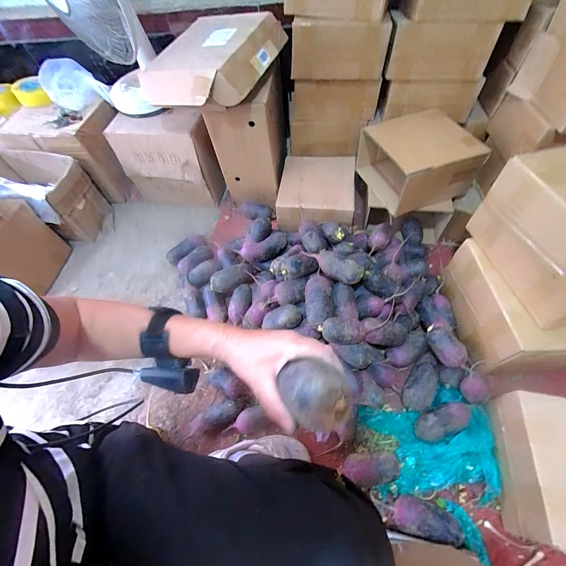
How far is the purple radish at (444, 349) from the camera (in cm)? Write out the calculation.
Opposite edges: (431, 327), (463, 367)
True size: about 12.6 cm
Size in pixels = sqrt((463 - 431)^2 + (367 - 327)^2) = 51 px
Focal length: about 280 px
Distance = focal length * true size / size in pixels = 280 * 12.6 / 51 = 69.2 cm
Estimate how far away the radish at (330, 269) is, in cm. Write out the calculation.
Opposite edges: (301, 252), (362, 277)
True size: about 17.2 cm
Size in pixels = sqrt((362 - 301)^2 + (277 - 252)^2) = 66 px
Distance = focal length * true size / size in pixels = 280 * 17.2 / 66 = 73.0 cm
